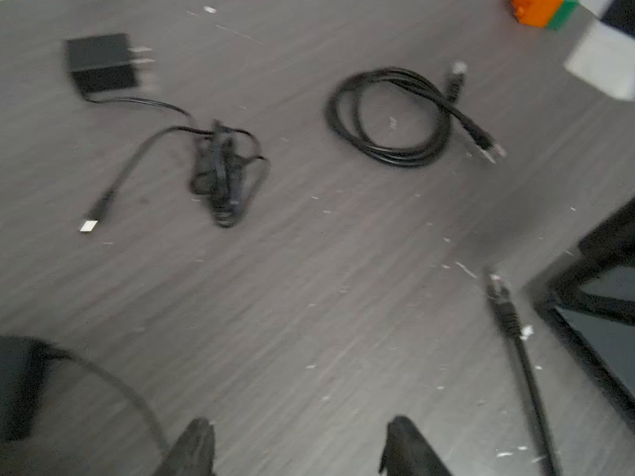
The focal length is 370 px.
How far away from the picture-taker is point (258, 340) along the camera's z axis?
9.55 inches

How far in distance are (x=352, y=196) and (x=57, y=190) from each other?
0.737 feet

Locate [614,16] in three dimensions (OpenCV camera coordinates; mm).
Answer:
(122, -86, 158)

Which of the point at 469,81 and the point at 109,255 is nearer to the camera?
the point at 109,255

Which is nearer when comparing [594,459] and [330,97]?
[594,459]

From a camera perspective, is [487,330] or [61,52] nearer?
[487,330]

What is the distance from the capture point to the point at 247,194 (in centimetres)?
28.6

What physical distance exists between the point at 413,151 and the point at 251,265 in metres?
0.166

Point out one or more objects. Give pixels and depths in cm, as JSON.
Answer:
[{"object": "plug", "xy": [497, 286], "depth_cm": 29.0}]

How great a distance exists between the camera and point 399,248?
0.289m

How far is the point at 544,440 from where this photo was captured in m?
0.249

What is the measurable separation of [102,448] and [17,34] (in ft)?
1.115

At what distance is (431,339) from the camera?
0.264m

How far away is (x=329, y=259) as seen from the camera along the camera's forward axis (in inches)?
10.82

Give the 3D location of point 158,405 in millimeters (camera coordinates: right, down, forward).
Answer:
(-96, 94, 217)

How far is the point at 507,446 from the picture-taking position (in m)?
0.245

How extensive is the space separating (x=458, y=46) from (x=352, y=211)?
9.37 inches

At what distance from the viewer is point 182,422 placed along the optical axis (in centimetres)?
21.6
